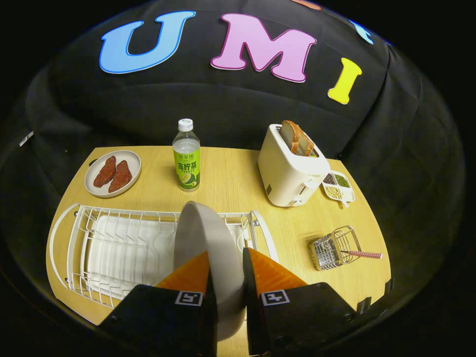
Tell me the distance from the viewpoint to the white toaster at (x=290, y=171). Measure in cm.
About 34cm.

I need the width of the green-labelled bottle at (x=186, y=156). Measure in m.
About 0.06m.

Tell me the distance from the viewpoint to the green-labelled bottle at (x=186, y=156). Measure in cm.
About 33cm.

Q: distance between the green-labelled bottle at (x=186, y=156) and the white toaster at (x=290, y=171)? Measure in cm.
About 23cm.

